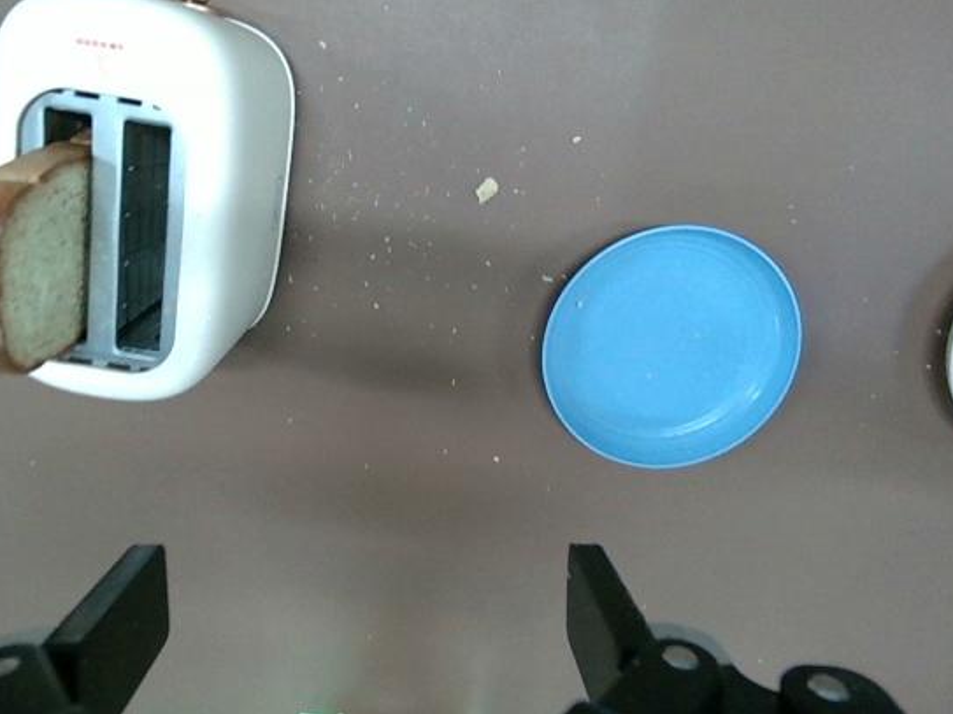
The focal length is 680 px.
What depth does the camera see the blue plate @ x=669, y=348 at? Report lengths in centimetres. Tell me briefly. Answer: The z-distance from the camera to the blue plate @ x=669, y=348 is 53.7 cm.
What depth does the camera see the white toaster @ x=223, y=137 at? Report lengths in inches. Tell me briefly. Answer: The white toaster @ x=223, y=137 appears at a camera distance of 13.7 in.
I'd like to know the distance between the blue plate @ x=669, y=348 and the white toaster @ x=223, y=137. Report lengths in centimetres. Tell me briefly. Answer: As the crow flies, the blue plate @ x=669, y=348 to the white toaster @ x=223, y=137 is 37.4 cm.
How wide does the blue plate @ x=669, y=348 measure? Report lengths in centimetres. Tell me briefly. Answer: Width-wise, the blue plate @ x=669, y=348 comes in at 19.7 cm.
